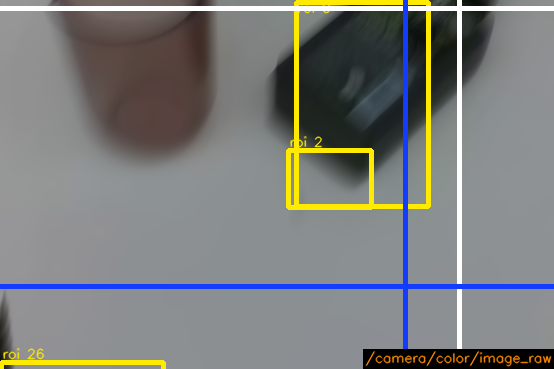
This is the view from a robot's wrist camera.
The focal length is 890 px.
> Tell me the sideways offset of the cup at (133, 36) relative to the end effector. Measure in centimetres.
Approximately 5.5 centimetres left.
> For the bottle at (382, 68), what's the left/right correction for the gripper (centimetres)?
Roughly 5.5 centimetres right.
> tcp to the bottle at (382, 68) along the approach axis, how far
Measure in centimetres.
Roughly 30.1 centimetres.
